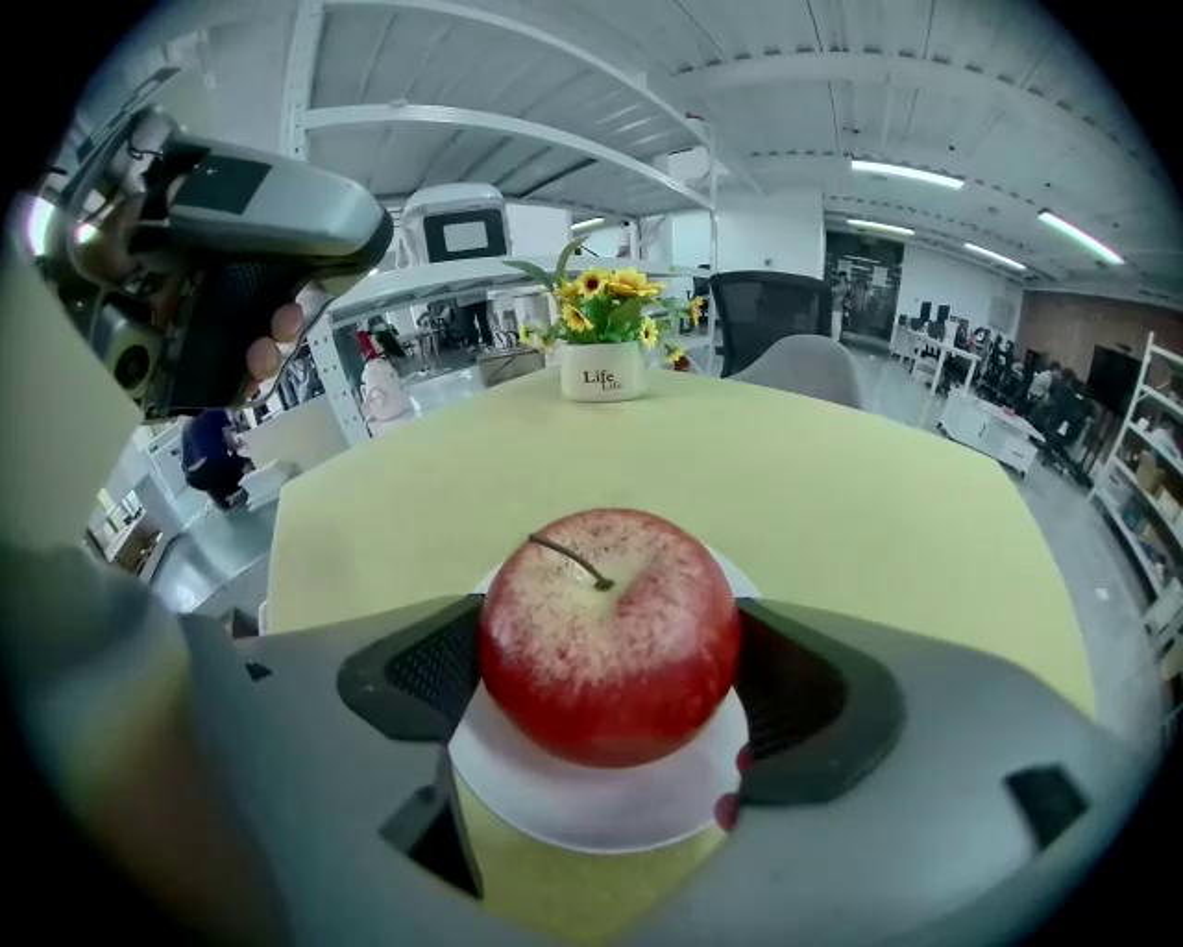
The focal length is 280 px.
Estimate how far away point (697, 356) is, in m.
1.920
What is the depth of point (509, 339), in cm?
344.3
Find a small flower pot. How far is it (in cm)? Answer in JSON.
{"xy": [594, 372], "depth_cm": 35.7}
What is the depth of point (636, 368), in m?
0.358
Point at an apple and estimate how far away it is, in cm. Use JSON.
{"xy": [610, 620], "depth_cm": 6.0}
